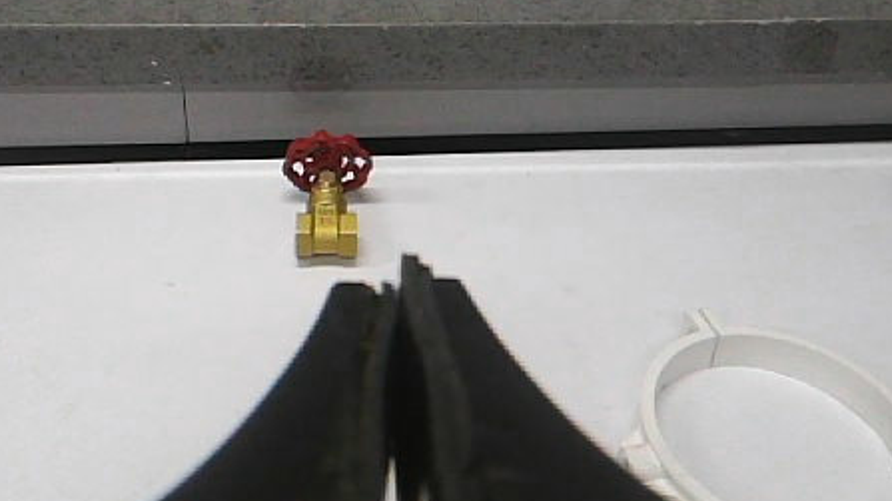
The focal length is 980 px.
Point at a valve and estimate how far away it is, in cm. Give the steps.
Position in the image: (326, 164)
Edges: (311, 256), (333, 134)
Size in the image = √((333 - 311)² + (256 - 134)²) = 124 px
True size ≈ 7.2 cm
Distance from the camera = focal length × true size / size in the image = 980 × 7.2 / 124 = 56.9 cm
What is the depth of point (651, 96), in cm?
62.3
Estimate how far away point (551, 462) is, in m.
0.079
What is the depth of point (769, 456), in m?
0.434
